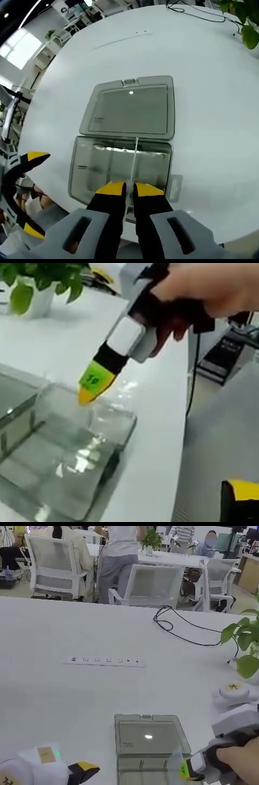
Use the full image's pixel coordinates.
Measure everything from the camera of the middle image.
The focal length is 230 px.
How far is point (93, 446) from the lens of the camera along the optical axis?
27.6 cm

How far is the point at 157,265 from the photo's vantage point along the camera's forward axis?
7.61 inches

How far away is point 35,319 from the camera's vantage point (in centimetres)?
65.2

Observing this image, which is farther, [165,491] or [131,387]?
[131,387]

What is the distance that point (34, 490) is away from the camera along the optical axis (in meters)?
0.193

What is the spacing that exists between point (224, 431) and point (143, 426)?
123 millimetres

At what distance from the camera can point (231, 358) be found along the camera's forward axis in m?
2.878

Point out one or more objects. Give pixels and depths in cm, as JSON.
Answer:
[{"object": "box", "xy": [49, 457], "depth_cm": 23.6}]

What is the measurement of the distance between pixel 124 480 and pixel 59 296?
1.108 metres

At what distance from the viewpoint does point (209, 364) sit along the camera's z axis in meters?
3.037

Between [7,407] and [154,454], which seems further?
[154,454]

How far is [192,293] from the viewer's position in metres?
0.187

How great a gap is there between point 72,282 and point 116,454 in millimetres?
593

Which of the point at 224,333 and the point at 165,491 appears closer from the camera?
the point at 165,491

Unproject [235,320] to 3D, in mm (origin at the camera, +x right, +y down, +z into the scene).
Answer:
(1603, -1026, 3061)

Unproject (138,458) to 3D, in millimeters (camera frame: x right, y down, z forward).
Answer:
(13, 84, 287)

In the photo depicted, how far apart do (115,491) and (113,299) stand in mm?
1533

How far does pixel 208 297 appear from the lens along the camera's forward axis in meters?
0.194
